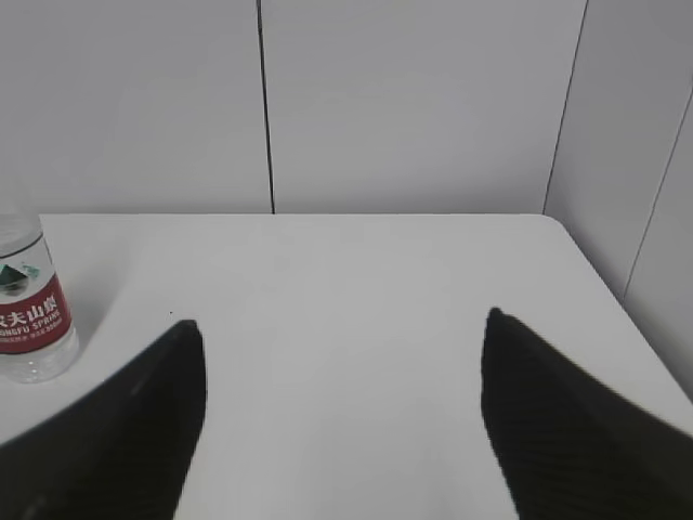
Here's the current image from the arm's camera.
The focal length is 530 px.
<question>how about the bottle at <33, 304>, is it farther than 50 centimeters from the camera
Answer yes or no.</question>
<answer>no</answer>
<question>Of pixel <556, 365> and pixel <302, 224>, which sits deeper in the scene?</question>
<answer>pixel <302, 224></answer>
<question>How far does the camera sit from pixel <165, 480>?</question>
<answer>9.6 centimeters</answer>
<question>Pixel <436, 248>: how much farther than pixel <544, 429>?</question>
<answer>54.9 centimeters</answer>
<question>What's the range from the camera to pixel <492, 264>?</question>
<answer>60.9 centimeters</answer>
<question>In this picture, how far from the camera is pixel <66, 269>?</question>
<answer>59.2 centimeters</answer>
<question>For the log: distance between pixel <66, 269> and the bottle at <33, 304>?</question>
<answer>19.1 centimeters</answer>
